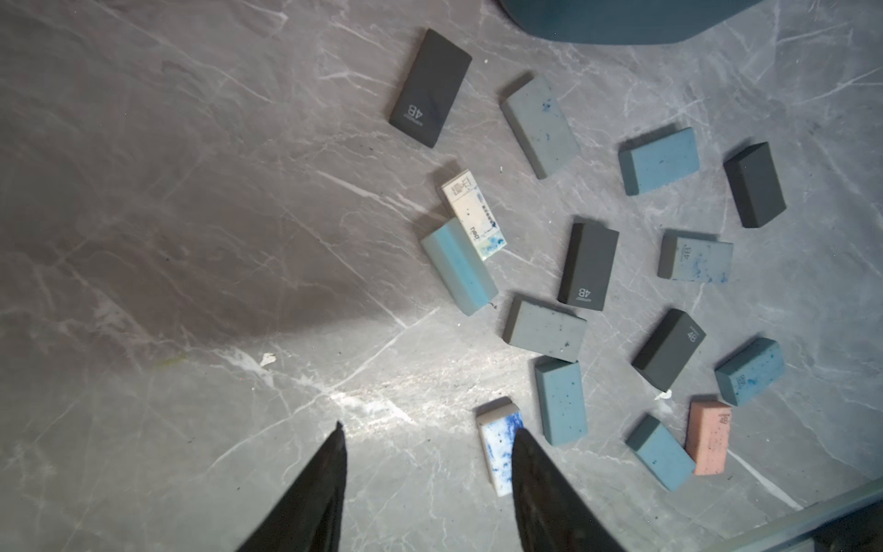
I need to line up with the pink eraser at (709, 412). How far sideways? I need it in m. Maybe 0.185 metres to the right.
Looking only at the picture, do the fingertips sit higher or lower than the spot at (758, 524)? In the picture, the fingertips appear higher than the spot at (758, 524).
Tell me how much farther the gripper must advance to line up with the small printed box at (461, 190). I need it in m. 0.093 metres more.
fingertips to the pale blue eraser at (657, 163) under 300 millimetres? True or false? true
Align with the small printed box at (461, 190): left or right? I'm going with right.
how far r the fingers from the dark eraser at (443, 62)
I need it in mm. Something like 155 millimetres.
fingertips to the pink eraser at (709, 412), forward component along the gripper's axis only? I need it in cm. 8.1 centimetres from the fingertips.
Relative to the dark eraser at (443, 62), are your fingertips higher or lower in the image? The fingertips are lower in the image.
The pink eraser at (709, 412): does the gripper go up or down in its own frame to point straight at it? The gripper should go down.
